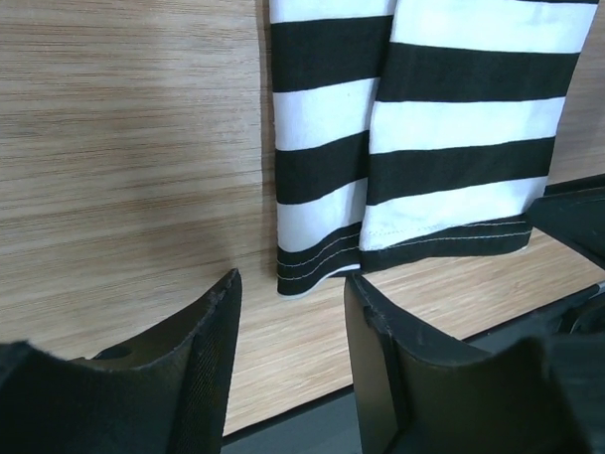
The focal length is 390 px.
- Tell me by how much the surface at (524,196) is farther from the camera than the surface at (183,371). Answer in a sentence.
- The surface at (524,196) sits 129 millimeters further back.
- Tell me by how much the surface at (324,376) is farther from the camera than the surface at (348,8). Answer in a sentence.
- The surface at (324,376) sits 83 millimeters further back.
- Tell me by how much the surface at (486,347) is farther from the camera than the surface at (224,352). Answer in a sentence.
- The surface at (486,347) sits 165 millimeters further back.
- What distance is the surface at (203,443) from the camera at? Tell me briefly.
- Roughly 82 millimeters.
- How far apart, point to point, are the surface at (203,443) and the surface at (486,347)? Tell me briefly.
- Straight line: 243 millimeters.
